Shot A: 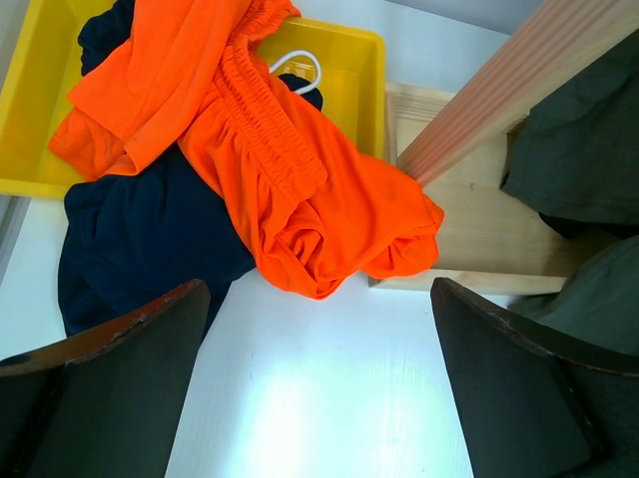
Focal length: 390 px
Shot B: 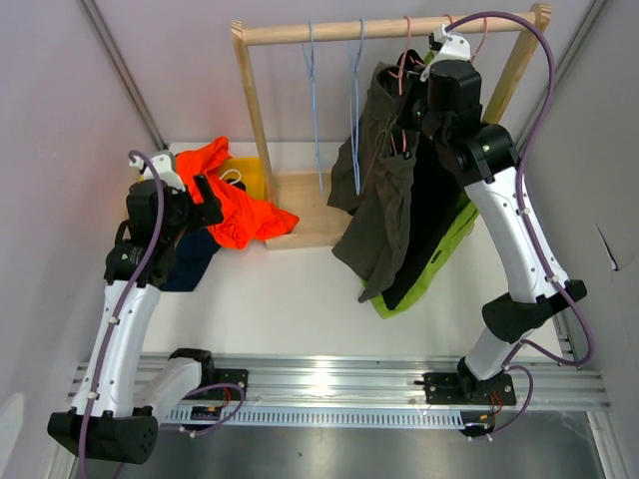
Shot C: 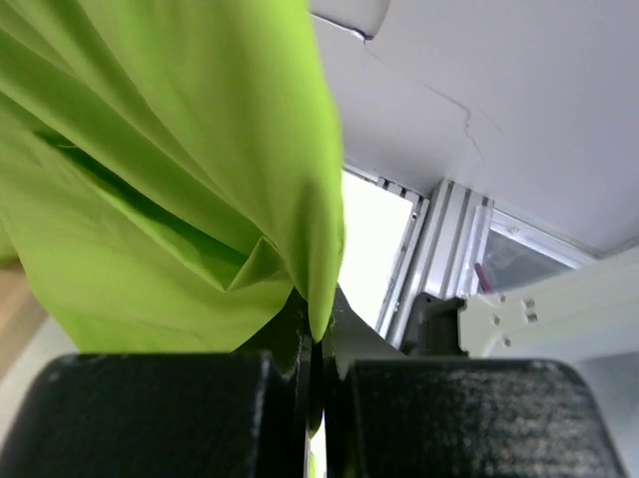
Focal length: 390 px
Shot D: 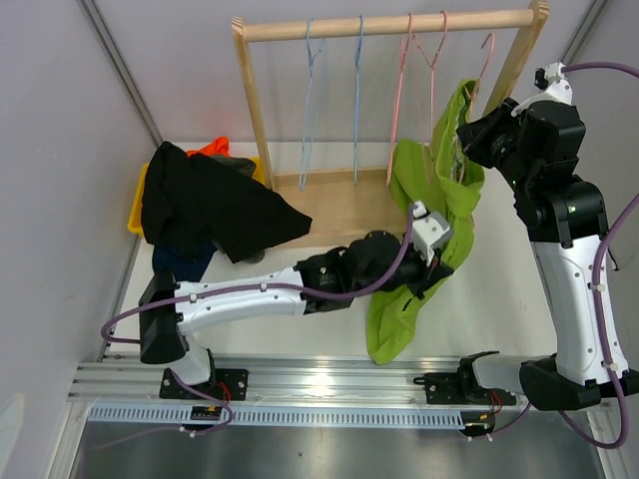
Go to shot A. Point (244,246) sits 35.4 cm from the camera.
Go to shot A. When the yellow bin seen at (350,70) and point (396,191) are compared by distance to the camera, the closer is point (396,191).
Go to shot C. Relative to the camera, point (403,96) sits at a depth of 53.3 cm.
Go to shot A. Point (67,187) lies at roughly 34.9 cm from the camera.
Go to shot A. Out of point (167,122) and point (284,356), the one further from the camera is point (284,356).
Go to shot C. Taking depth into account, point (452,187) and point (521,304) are 36.1 cm apart.
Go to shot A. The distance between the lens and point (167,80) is 35.3 cm.
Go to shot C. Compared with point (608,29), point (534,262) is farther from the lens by 18.0 cm.
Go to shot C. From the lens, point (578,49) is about 41.3 cm away.
